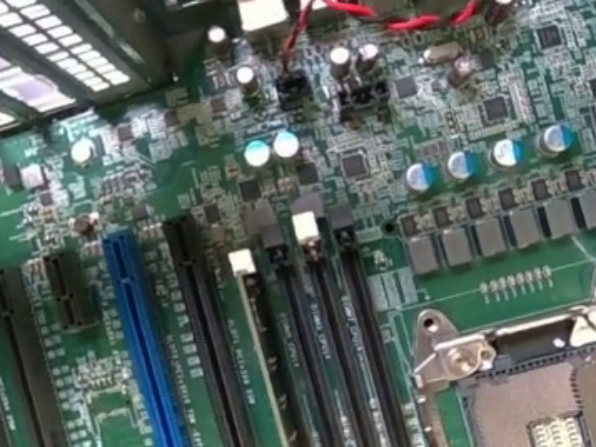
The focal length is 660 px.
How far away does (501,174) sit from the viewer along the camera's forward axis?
0.681 ft

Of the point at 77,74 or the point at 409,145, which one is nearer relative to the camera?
the point at 77,74

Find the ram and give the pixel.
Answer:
(264, 366)

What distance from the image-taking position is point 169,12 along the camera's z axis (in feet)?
0.665

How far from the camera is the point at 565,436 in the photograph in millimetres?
203

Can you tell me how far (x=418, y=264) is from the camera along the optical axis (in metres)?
0.202

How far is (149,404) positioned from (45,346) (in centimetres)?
4.3

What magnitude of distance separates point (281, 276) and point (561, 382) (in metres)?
0.092

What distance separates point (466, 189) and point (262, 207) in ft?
0.208

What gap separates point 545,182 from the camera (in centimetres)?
20.6

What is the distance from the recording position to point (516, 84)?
20.9cm

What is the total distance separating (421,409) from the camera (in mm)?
205

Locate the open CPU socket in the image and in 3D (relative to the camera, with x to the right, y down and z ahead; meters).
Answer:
(553, 439), at (0.079, 0.067, 0.203)

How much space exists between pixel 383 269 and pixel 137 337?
0.080 metres

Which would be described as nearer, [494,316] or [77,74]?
[77,74]

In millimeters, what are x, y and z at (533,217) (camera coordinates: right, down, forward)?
(70, -1, 201)

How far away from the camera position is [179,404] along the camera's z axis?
0.208 m

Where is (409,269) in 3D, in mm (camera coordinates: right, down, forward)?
(35, 15, 208)

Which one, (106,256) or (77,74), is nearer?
(77,74)
